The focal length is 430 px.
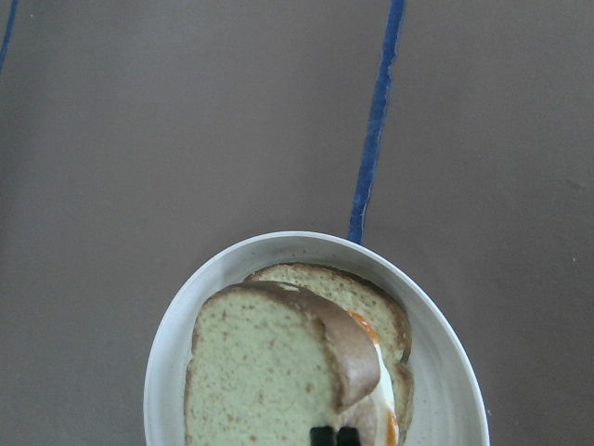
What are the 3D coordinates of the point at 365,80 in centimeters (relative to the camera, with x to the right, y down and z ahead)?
(4.2, -8.8, 26.9)

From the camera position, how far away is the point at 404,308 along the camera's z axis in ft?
0.74

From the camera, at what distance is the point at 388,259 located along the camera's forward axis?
24.7 cm

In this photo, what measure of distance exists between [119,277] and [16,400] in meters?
0.15

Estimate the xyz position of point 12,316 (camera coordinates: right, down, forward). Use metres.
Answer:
(-0.252, 0.084, 0.377)

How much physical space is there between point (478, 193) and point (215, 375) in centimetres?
16.3

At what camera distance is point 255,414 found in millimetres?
165

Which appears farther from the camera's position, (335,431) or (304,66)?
(304,66)

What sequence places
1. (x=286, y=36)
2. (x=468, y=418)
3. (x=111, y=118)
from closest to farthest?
1. (x=468, y=418)
2. (x=286, y=36)
3. (x=111, y=118)

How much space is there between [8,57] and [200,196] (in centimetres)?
29.6

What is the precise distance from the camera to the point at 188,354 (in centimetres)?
28.0

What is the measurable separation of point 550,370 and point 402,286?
81 millimetres

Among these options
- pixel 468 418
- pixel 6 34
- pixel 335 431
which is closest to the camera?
pixel 335 431

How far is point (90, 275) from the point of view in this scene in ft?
1.13

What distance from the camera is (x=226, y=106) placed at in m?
0.31

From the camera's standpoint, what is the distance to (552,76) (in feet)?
0.74

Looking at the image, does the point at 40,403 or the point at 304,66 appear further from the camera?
the point at 40,403

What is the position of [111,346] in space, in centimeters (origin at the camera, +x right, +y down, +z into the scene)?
(-14.1, 9.4, 32.4)

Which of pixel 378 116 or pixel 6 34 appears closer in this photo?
pixel 378 116

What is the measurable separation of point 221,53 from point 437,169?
0.599 feet

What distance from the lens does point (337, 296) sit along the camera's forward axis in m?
0.23

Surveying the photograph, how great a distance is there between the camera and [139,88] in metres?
0.35
